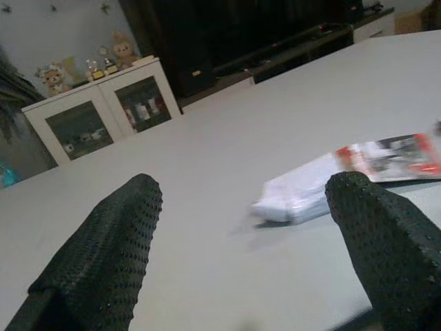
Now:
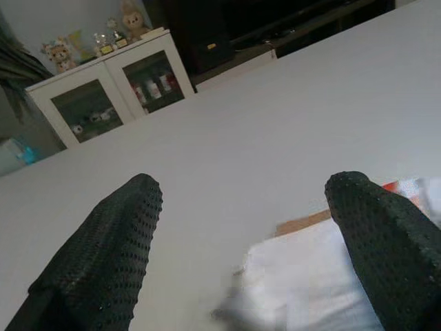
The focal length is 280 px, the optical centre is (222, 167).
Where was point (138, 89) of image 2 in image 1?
[128, 111]
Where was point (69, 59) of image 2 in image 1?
[62, 83]
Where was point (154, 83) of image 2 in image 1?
[143, 105]
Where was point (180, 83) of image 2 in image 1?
[167, 106]
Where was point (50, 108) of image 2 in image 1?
[44, 128]
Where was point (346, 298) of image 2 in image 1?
hidden
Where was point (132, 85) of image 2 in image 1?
[123, 107]
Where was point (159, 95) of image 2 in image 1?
[148, 116]
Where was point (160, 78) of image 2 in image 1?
[149, 101]
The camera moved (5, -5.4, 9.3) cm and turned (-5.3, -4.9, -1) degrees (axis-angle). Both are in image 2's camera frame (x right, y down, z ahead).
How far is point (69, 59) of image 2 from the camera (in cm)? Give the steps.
Same point in image 1: (62, 83)
Lens distortion: small
Without the rotation = (62, 83) rotated by (5.3, 4.9, 1) degrees = (89, 56)
Shift in x = 89 − 69 = 20 px
Pixels from centre = 89 − 222 = -133 px
Depth = (focal length × move right − pixels from centre × move ahead) / shift = (280 × 5 − (-133) × 9.3) / 20 = (1400 − (-1236.9)) / 20 = 2636.9 / 20 = 131.8 cm
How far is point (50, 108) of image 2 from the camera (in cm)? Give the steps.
Same point in image 1: (44, 128)
Lens distortion: small
Without the rotation = (44, 128) rotated by (5.3, 4.9, 1) degrees = (74, 101)
Shift in x = 74 − 50 = 24 px
Pixels from centre = 74 − 222 = -148 px
Depth = (focal length × move right − pixels from centre × move ahead) / shift = (280 × 5 − (-148) × 9.3) / 24 = (1400 − (-1376.4)) / 24 = 2776.4 / 24 = 115.7 cm
